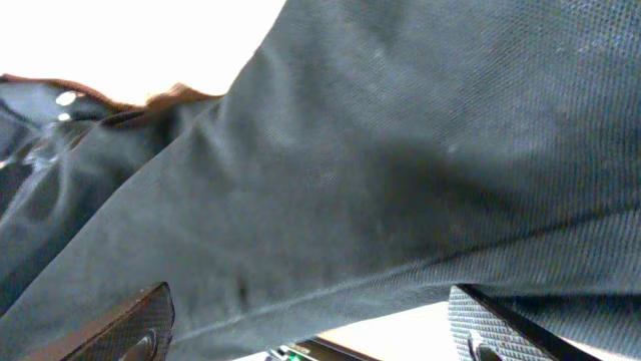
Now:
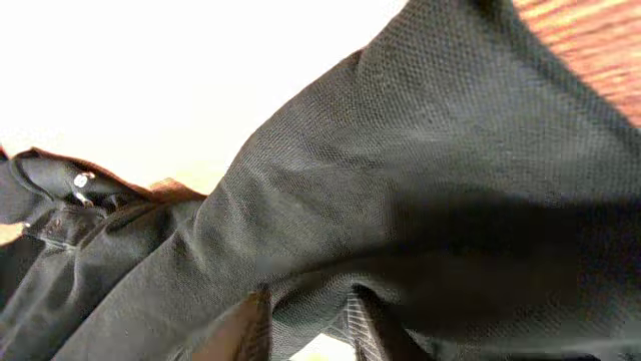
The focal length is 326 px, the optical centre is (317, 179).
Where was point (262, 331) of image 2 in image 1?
on the gripper
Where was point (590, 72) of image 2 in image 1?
out of view
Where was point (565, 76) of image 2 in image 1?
out of view
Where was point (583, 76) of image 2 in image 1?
out of view
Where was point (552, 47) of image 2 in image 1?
out of view
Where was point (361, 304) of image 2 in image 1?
on the gripper
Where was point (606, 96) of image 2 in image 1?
out of view
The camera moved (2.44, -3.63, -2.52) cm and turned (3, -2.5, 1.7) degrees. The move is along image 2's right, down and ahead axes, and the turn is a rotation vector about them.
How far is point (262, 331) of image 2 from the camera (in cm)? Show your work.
Match in image 1: it moves with the camera, so can't triangulate
Estimated depth: about 7.8 cm
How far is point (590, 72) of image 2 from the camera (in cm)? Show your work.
Match in image 1: out of view, so can't triangulate
Estimated depth: about 5.7 cm
